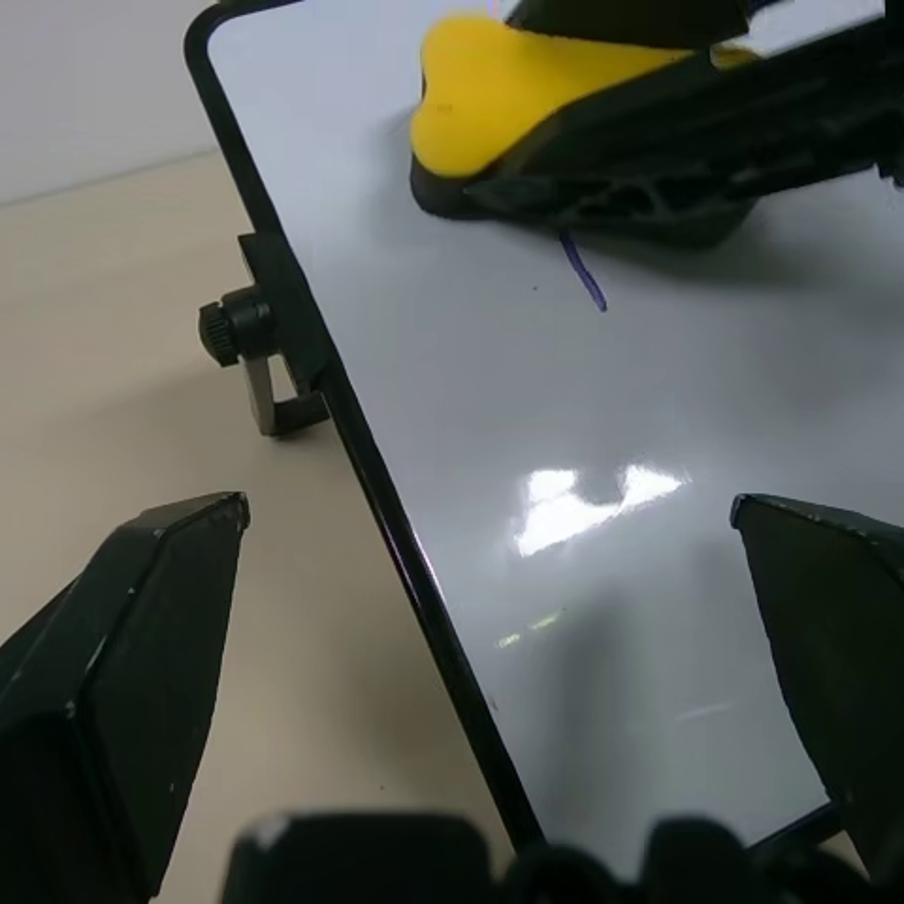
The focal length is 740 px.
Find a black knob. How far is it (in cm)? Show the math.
Position in the image: (217, 334)
Endpoints: (207, 304), (228, 366)
Span in the image = sqrt((228 - 207)**2 + (366 - 304)**2) = 65 px
Real span ~ 1.2 cm
Depth = focal length * real span / span in the image = 740 * 1.2 / 65 = 13.7 cm
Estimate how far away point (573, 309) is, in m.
0.15
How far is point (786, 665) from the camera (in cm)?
9.3
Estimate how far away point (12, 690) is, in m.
0.06
